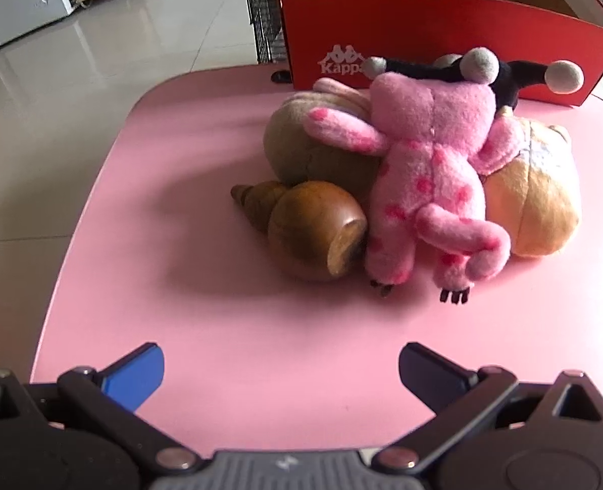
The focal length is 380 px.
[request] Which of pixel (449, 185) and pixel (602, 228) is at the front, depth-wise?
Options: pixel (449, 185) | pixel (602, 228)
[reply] pixel (449, 185)
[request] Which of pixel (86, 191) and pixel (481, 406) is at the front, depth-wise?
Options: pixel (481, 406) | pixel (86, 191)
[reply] pixel (481, 406)
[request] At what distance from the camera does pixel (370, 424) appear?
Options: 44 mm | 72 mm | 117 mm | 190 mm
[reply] 190 mm
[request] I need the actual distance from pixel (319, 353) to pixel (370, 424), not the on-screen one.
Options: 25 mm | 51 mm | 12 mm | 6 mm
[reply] 51 mm
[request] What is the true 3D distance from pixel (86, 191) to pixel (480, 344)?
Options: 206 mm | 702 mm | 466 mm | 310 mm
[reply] 702 mm
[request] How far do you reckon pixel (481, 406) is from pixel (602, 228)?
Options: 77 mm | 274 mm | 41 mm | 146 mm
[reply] 274 mm
